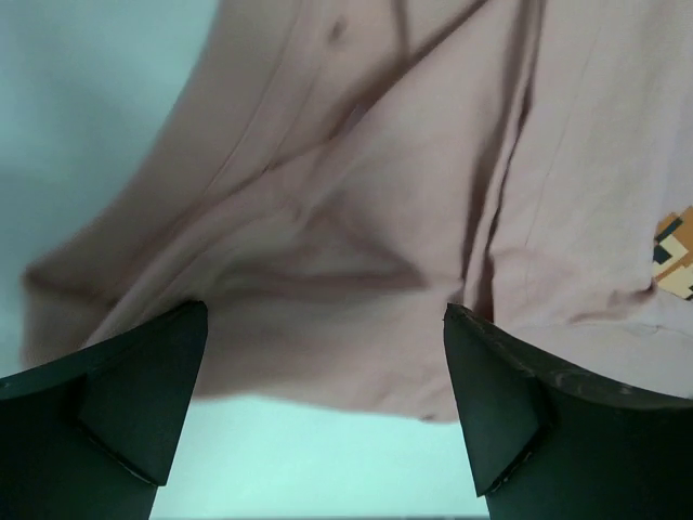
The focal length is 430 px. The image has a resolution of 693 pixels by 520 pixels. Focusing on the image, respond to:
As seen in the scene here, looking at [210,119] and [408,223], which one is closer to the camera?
[210,119]

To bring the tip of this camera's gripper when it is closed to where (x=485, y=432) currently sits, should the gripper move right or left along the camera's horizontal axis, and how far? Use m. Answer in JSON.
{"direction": "right", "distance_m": 0.043}

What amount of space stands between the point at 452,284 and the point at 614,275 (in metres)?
0.087

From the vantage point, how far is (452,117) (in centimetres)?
13.6

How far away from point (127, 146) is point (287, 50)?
5.1cm

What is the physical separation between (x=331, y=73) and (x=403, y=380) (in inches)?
5.90

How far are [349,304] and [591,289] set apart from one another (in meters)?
0.122

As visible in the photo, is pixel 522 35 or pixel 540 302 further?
pixel 540 302

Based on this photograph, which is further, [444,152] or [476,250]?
[476,250]

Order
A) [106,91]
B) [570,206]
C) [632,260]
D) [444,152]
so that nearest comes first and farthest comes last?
1. [106,91]
2. [444,152]
3. [570,206]
4. [632,260]

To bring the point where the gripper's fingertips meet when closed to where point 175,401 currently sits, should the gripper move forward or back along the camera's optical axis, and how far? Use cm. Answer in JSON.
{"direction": "back", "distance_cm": 2.6}

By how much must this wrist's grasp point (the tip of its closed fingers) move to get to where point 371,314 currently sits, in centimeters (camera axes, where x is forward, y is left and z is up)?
(2.8, -1.9, -0.4)

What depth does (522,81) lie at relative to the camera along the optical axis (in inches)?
5.20

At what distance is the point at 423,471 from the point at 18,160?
0.312 m

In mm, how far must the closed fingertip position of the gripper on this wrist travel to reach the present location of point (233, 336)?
41

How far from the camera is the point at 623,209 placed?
0.575 feet

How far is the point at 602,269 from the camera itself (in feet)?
0.640

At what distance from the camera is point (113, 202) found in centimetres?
12.5

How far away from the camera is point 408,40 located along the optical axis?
0.117 metres

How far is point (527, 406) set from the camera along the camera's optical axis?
0.269ft

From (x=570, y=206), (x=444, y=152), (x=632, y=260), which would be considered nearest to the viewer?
(x=444, y=152)

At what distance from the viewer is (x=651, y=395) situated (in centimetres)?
7.1

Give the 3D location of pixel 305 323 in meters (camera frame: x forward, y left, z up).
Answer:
(0.172, 0.013, -0.024)

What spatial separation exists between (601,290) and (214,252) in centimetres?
18.3

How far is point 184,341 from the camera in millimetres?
130

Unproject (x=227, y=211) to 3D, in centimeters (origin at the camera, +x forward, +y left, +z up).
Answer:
(13.2, 3.4, 1.6)

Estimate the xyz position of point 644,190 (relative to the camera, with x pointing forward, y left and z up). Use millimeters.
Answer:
(171, -124, 30)
